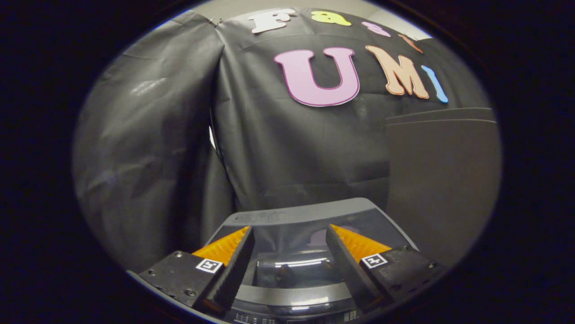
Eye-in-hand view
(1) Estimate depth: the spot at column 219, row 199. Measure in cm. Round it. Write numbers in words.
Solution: Forty centimetres.
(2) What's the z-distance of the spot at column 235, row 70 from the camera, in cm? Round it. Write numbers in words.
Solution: Forty-one centimetres.
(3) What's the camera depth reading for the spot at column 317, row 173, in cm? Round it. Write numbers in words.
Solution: Forty-seven centimetres.
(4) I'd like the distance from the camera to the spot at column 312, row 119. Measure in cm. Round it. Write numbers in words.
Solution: Forty-three centimetres.
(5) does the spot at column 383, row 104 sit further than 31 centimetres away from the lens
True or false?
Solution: True.
